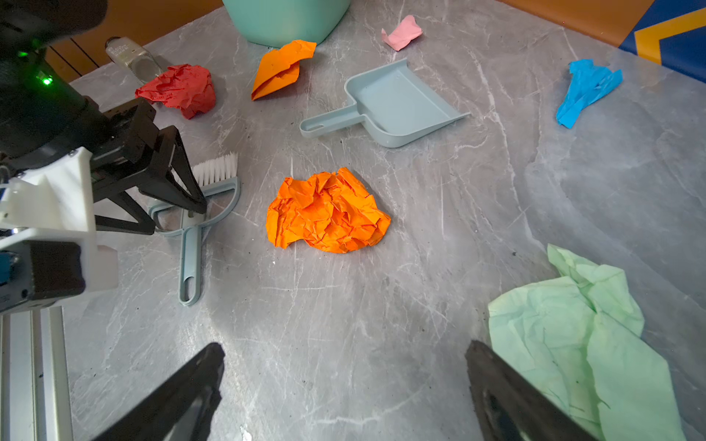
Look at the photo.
Q: Depth-wise, which is further back, the point at <544, 106> or the point at <319, 297>?
A: That's the point at <544, 106>.
Q: Which sits in front relative to the camera, the point at <284, 361> or the point at <529, 19>?
A: Going with the point at <284, 361>.
Q: What's farther from the viewpoint: the point at <556, 349> or the point at <532, 196>?
A: The farther one is the point at <532, 196>.
Q: Depth to the point at <228, 389>, please. Give it in cm.
A: Close to 20.3 cm.
Q: Please give distance of the point at <228, 389> from the point at <529, 19>. Give it in cm.
A: The distance is about 58.1 cm.
